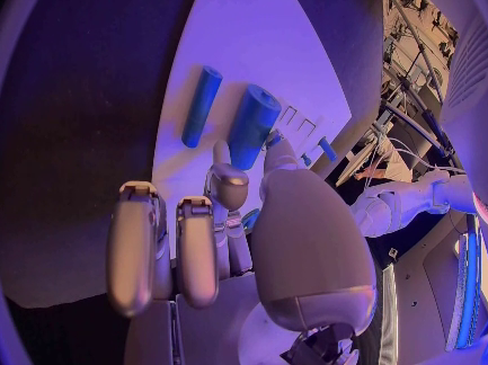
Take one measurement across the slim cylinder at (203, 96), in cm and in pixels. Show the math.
Real size ≈ 5.0 cm
Edges: (187, 147), (213, 70)
Size in pixels = √((213 - 187)² + (147 - 70)²) = 81 px
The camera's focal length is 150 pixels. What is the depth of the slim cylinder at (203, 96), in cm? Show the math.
Depth = focal length · real size / size in pixels = 150 · 5.0 / 81 = 9.3 cm
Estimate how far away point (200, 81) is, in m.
0.088
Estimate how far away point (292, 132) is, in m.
0.186
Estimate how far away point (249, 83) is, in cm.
12.0
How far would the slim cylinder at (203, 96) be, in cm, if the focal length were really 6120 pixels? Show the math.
Depth = focal length · real size / size in pixels = 6120 · 5.0 / 81 = 377.8 cm
